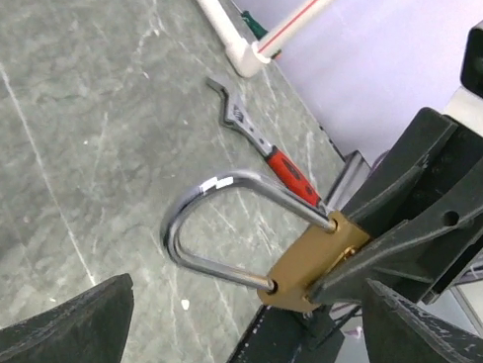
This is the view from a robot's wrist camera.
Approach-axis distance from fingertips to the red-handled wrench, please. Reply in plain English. The remaining forward travel before the fingers are even with the red-handled wrench is 38.3 cm.
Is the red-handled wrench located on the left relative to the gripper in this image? Yes.
